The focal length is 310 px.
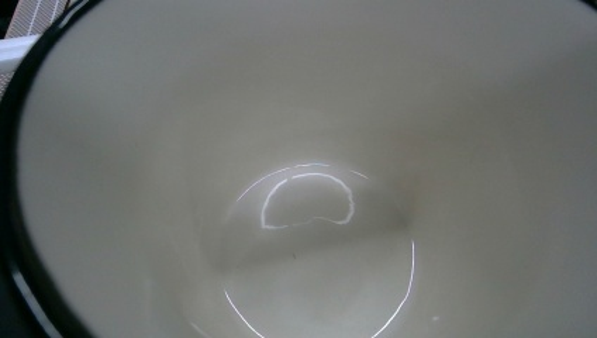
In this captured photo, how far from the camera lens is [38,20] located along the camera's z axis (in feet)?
0.679
